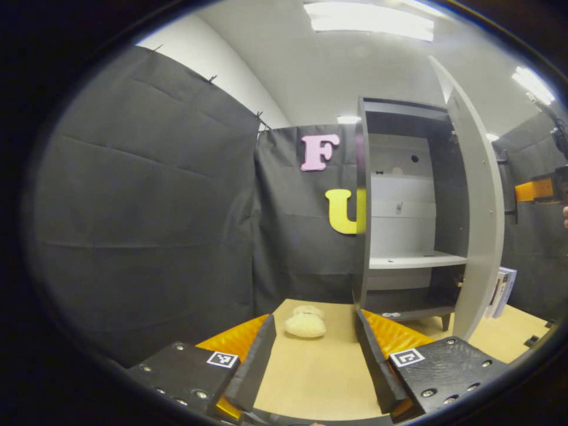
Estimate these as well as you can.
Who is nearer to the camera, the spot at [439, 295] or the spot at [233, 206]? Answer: spot at [439, 295]
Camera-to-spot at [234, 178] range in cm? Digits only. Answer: 118.6
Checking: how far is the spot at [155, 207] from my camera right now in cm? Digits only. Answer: 64.8
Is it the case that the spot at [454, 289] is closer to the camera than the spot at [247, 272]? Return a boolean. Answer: true
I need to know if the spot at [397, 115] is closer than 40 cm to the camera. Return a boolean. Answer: false
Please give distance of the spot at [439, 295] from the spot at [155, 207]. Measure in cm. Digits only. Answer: 121.9
